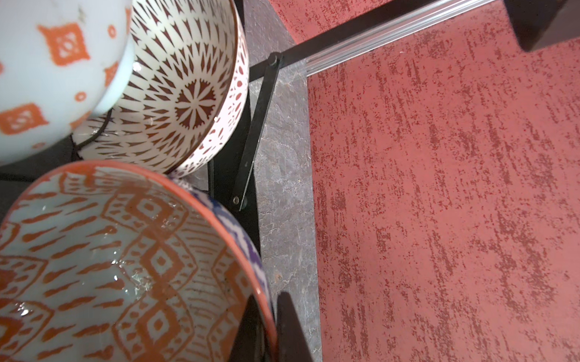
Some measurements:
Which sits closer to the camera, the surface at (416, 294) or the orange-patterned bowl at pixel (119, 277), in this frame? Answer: the orange-patterned bowl at pixel (119, 277)
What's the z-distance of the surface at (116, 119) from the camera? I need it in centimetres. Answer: 15.0 centimetres
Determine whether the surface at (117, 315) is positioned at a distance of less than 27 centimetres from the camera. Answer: yep
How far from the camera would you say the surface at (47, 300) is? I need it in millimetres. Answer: 104 millimetres
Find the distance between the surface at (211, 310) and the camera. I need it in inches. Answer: 5.0 inches
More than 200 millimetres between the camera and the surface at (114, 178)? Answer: nope
